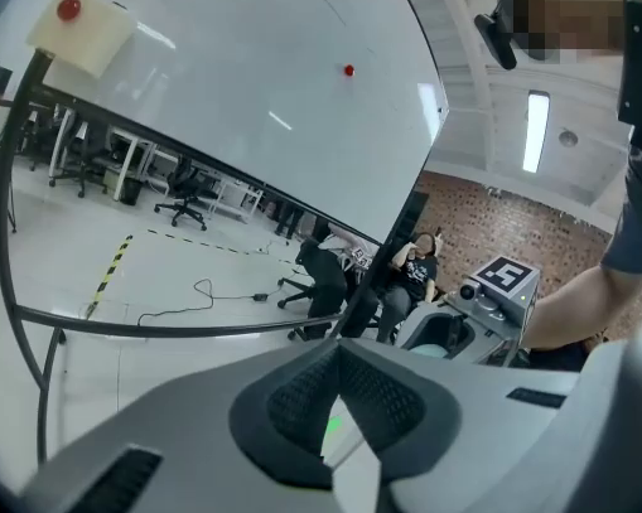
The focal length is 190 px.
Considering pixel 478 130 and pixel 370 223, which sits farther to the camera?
pixel 478 130

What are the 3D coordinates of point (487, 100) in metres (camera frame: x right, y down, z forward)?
(1.971, -1.856, 1.336)

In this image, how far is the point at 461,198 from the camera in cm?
285.5

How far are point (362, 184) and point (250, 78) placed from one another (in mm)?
492

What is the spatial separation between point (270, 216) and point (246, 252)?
133.99 inches

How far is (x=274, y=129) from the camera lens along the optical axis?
380mm

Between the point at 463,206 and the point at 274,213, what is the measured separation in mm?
4917

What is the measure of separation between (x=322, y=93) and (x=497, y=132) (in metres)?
3.363

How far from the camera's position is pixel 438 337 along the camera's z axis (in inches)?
7.98

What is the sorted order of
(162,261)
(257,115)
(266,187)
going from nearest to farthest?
(257,115) < (266,187) < (162,261)

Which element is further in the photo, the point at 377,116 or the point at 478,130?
the point at 478,130

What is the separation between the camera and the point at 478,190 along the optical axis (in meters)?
2.634

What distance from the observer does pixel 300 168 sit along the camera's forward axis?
475mm

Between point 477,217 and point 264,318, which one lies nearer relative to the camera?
point 264,318

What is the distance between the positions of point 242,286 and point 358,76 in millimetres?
1748

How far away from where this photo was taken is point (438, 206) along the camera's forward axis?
314.3cm

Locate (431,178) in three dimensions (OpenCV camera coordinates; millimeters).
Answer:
(2239, -1571, 3284)

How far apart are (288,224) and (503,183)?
4.940 m

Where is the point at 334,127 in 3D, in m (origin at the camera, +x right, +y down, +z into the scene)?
(0.034, -0.366, 0.472)

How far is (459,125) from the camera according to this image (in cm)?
224.4

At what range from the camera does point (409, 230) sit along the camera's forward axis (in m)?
2.583

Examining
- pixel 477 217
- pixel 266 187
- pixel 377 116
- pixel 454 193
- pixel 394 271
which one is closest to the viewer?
pixel 266 187

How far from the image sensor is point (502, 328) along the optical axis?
142 millimetres
